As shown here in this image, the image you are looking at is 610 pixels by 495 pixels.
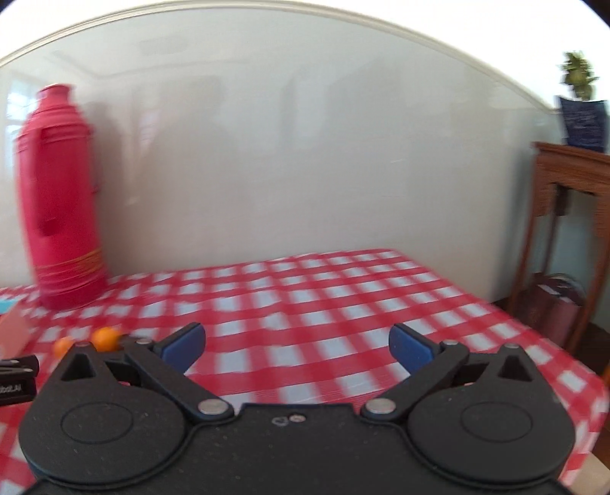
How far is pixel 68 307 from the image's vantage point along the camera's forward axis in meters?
0.33

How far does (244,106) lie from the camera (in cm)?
46.5

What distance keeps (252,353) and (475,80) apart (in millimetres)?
877

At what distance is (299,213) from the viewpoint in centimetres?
55.9

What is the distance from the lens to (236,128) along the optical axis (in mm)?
474

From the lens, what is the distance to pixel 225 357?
10.89 inches

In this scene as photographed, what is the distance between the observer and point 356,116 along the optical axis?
0.53m

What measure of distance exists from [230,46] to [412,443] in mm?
593

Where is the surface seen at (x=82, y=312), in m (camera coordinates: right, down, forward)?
(-0.325, 0.081, 0.332)

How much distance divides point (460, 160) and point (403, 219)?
0.818 ft

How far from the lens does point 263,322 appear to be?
1.114 ft

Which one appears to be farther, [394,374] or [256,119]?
[256,119]

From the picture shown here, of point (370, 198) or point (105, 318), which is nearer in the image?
point (105, 318)

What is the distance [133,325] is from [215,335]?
0.12 m

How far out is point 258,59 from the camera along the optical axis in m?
0.44

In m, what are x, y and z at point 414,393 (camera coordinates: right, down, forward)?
(0.029, 0.033, 0.060)

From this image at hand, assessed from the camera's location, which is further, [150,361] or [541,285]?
[541,285]

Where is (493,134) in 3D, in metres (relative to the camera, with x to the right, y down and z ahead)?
(0.587, -0.374, 0.646)

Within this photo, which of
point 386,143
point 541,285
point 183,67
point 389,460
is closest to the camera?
point 389,460

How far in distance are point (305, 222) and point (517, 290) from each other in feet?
2.37

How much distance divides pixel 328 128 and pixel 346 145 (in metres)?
0.05

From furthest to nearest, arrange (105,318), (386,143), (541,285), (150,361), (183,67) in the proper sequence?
(541,285)
(386,143)
(183,67)
(105,318)
(150,361)

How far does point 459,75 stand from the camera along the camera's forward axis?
0.56 meters
